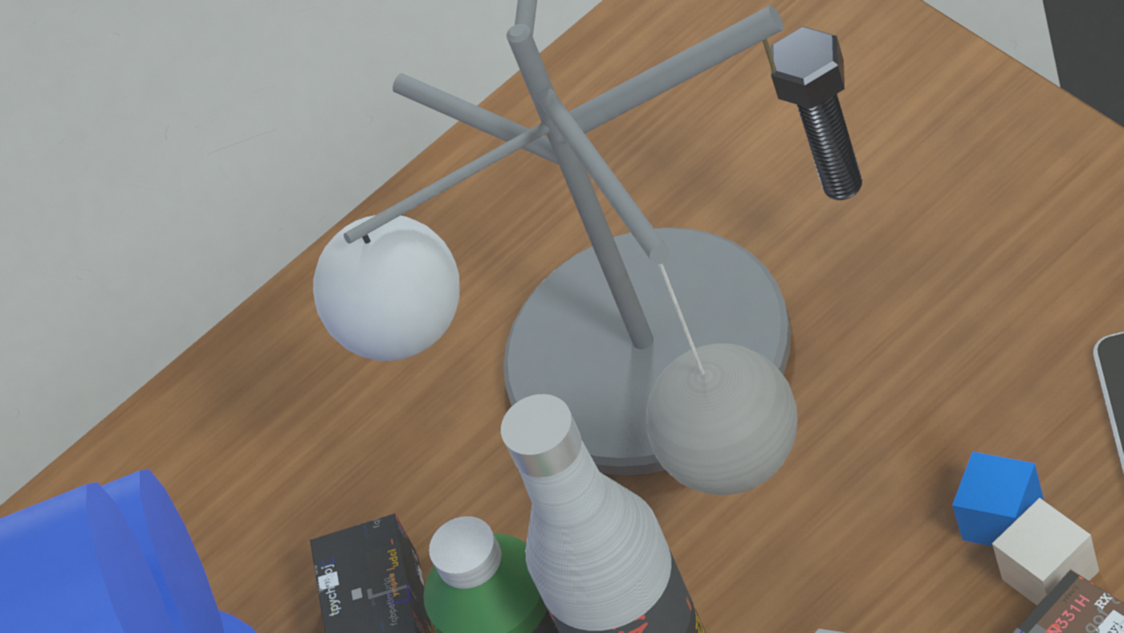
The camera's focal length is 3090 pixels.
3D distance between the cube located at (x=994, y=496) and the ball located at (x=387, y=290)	1.0 feet
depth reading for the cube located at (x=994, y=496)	4.7 feet
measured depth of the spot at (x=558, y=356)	5.1 feet
